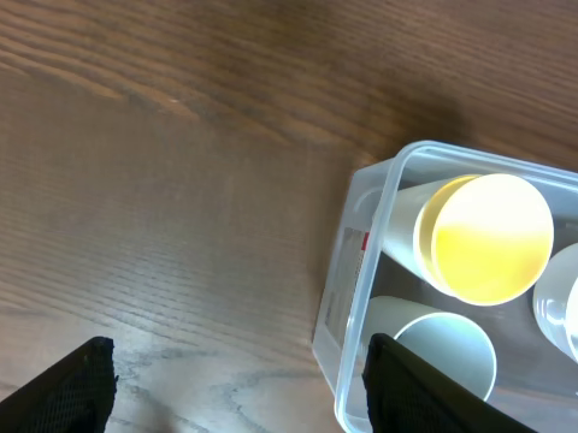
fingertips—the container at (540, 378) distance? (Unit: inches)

15.5

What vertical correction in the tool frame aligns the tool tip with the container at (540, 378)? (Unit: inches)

8.4 down

